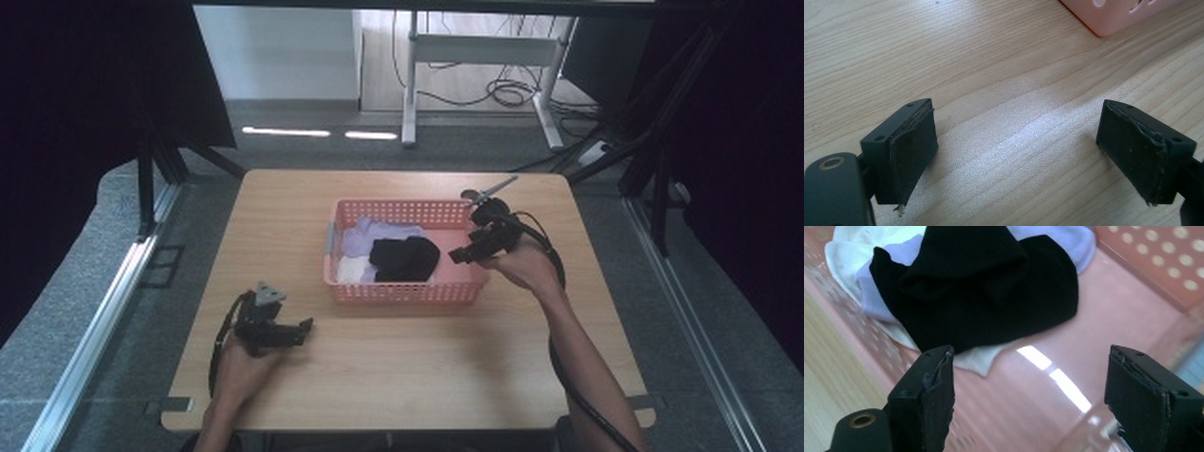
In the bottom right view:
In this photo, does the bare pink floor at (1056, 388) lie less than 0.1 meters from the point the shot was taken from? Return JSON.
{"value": false}

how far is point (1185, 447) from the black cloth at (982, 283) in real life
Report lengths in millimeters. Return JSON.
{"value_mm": 163}

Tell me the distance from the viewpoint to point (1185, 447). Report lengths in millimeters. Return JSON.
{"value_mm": 69}

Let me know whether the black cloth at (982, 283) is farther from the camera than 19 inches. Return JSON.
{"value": false}

